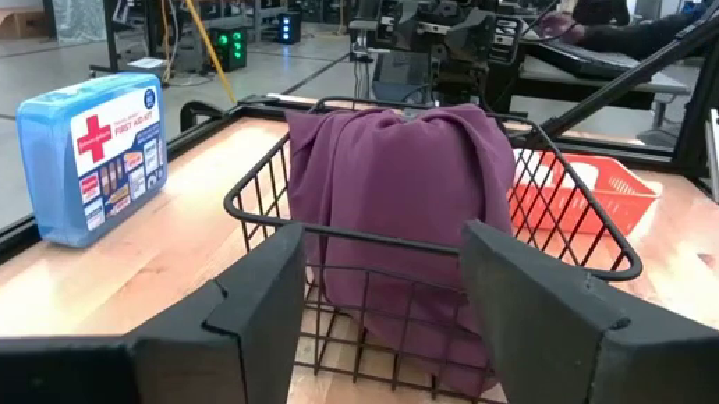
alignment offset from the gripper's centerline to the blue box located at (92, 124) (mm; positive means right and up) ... [-229, -51]
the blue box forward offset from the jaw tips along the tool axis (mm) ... 281
